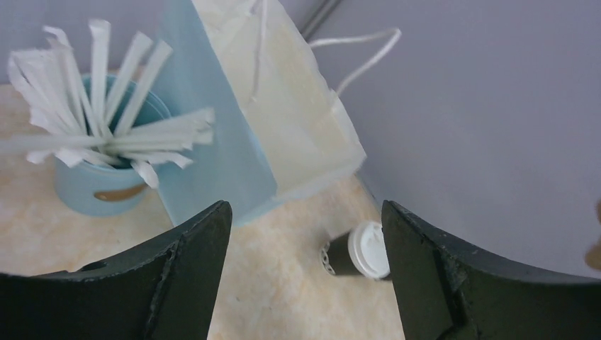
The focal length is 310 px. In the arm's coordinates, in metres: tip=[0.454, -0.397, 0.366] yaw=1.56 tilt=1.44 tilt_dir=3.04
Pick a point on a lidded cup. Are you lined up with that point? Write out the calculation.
Lidded cup: at (358, 249)
Where the gripper would land if it went straight down: (158, 297)
Gap right in the picture ≈ 0.250 m
Gap up in the picture ≈ 0.078 m
Picture right, in the arm's axes = (cos(yaw), sin(yaw)) = (cos(1.56), sin(1.56)) = (0.011, 1.000)
Picture up, in the arm's axes = (-sin(yaw), cos(yaw)) = (-1.000, 0.011)
Move = gap right · picture right + gap up · picture up = 0.250 · (0.011, 1.000) + 0.078 · (-1.000, 0.011) = (-0.075, 0.251) m
Target = tip + move = (0.454, -0.397) + (-0.075, 0.251) = (0.379, -0.146) m
Length of the move = √((-0.075)² + 0.251²) = 0.262 m
Lined up (within 0.02 m)? 0.262 ≥ 0.02, so no
